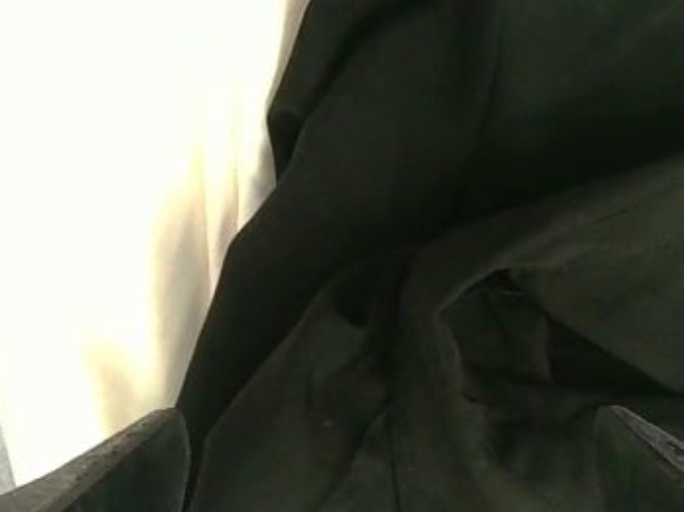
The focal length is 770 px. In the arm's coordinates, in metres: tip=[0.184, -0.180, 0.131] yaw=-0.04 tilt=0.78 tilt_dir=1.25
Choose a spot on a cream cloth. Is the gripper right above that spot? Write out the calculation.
Cream cloth: pixel (54, 154)
Where the gripper would land: (338, 379)
Offset right in the image ≈ -0.071 m
Offset up in the image ≈ 0.060 m
Image right, in the arm's axes = (cos(yaw), sin(yaw)) = (cos(-0.04), sin(-0.04)) = (0.999, -0.040)
Image up, in the arm's axes = (-sin(yaw), cos(yaw)) = (0.040, 0.999)
Move = offset right × image right + offset up × image up = -0.071 × (0.999, -0.040) + 0.060 × (0.040, 0.999) = (-0.069, 0.063) m
Goal = tip + move = (0.184, -0.180) + (-0.069, 0.063) = (0.115, -0.117) m
Distance to move = √((-0.069)² + 0.063²) = 0.093 m
Lined up (within 0.02 m)? 0.093 ≥ 0.02, so no
